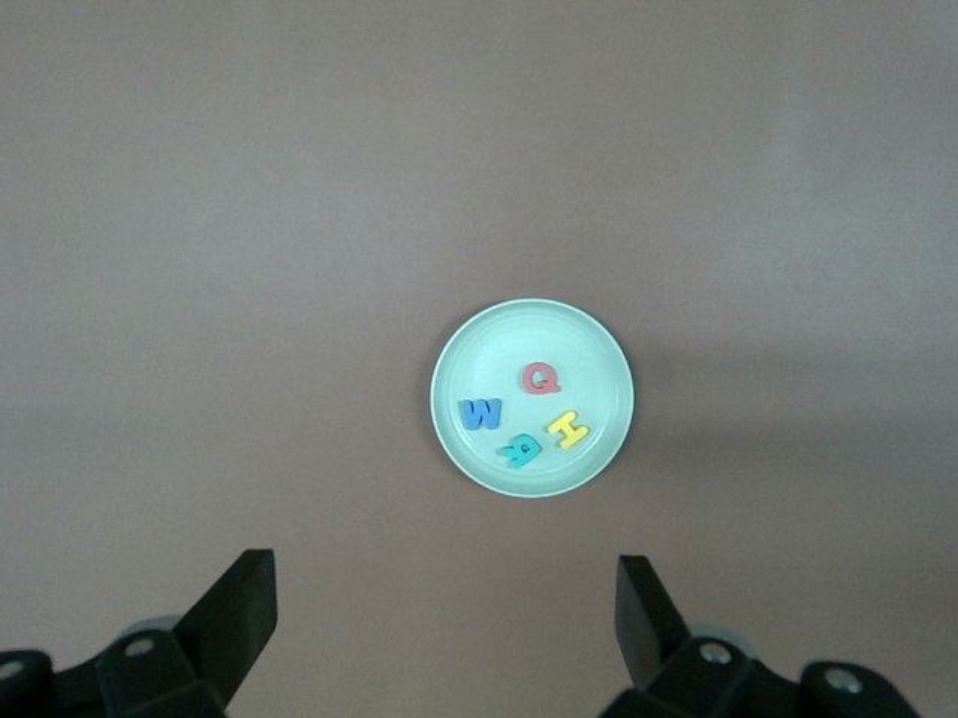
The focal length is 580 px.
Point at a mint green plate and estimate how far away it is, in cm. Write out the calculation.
Location: (484, 362)
Edges: (431, 398), (633, 398)
Size in the image = 633 - 431 = 202 px
True size ≈ 20.2 cm
Depth = focal length × true size / size in the image = 580 × 20.2 / 202 = 58.0 cm
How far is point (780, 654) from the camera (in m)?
0.629
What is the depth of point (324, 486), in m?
0.615
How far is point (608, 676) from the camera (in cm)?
63.6
